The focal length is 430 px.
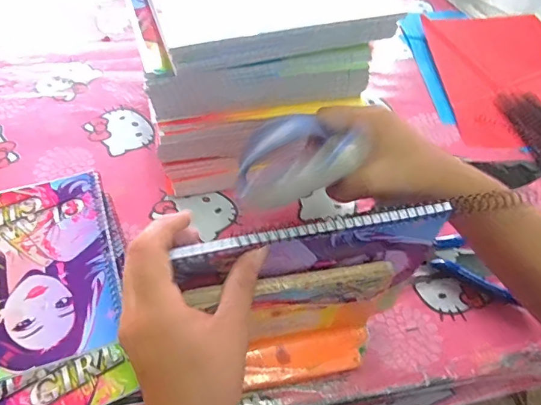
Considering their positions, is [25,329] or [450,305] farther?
[450,305]

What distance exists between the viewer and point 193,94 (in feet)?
1.219

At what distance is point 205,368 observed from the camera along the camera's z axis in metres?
0.223

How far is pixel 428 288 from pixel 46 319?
35.6cm

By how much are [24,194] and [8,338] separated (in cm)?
15.6

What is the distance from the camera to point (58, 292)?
0.376m

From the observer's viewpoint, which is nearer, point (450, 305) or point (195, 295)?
point (195, 295)

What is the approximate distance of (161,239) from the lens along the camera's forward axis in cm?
23.9

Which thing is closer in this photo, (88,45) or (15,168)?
(15,168)

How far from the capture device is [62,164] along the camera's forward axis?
1.631 feet

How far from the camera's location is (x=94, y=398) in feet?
1.094

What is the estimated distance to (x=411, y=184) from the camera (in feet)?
1.035

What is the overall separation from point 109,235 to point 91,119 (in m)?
0.201

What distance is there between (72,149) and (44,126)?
0.188 ft

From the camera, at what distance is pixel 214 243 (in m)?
0.269

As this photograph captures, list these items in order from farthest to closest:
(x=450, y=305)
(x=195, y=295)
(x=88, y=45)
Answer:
1. (x=88, y=45)
2. (x=450, y=305)
3. (x=195, y=295)

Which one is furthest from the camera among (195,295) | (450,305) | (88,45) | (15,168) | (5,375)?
(88,45)

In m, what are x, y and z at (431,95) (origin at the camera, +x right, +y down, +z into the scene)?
(0.226, -0.151, 0.624)

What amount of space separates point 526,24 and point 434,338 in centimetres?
58.2

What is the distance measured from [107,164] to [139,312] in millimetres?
326

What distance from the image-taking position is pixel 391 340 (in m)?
0.398

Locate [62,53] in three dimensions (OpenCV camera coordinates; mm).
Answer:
(-304, -218, 617)

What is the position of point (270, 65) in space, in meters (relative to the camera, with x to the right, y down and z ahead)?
(-0.001, -0.115, 0.364)
